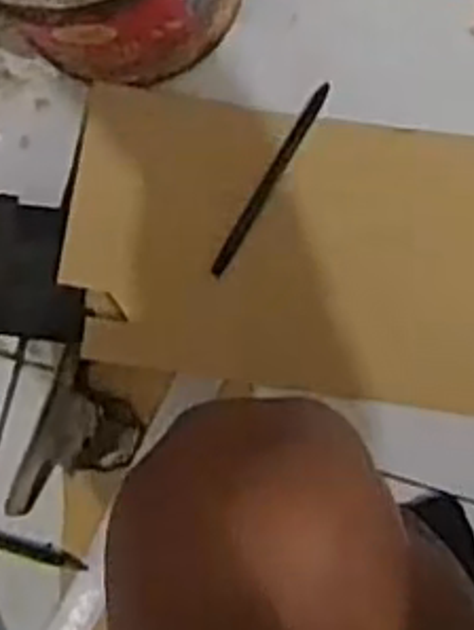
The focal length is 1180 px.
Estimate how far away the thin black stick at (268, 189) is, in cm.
73.9
